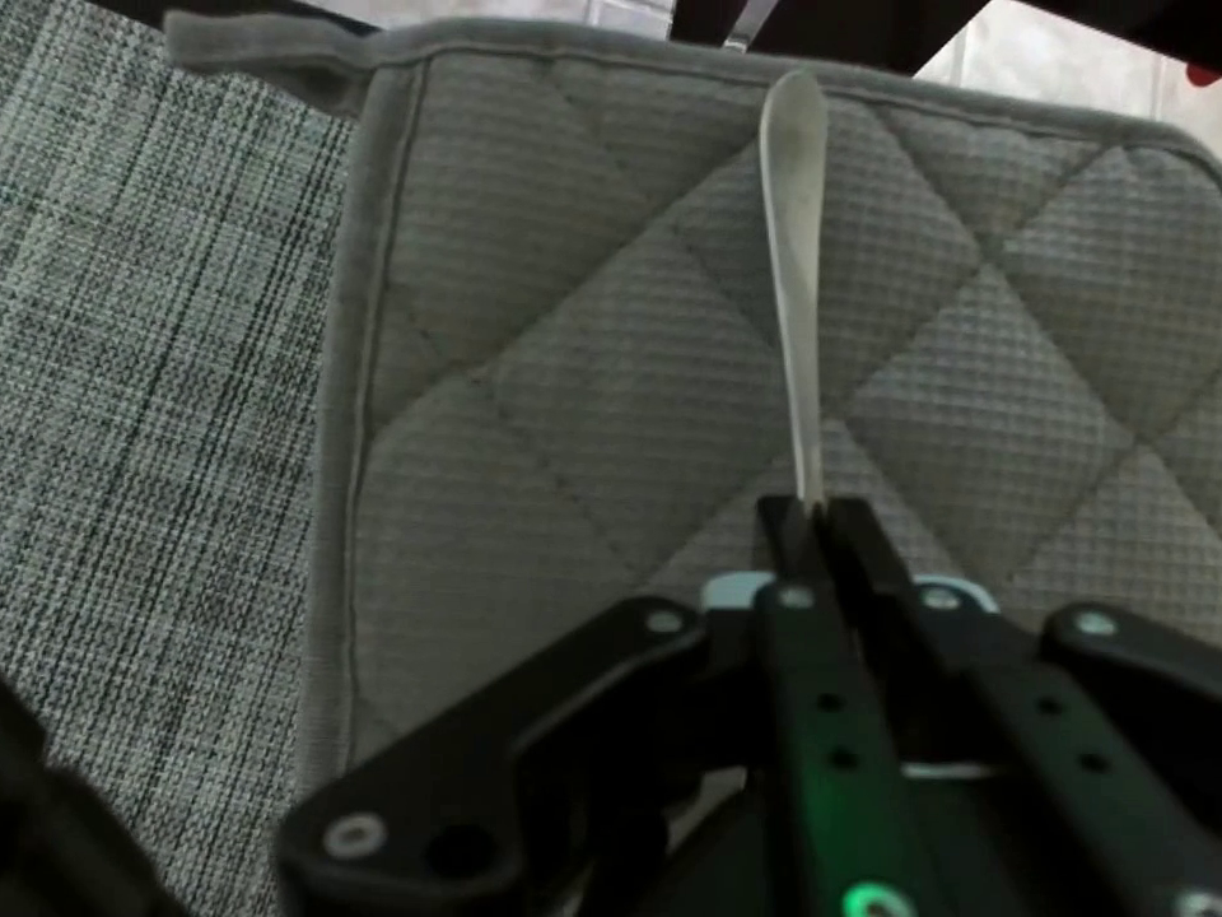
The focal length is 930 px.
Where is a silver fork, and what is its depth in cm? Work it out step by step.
Location: (798, 217)
Opposite edges: (789, 428), (793, 70)
Span in the image = sqrt((793 - 789)^2 + (428 - 70)^2) = 358 px
Real span ≈ 7.1 cm
Distance from the camera = focal length * real span / span in the image = 930 * 7.1 / 358 = 18.4 cm
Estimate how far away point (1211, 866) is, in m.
0.073
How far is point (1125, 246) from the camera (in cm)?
20.6
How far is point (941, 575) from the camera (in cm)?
19.5
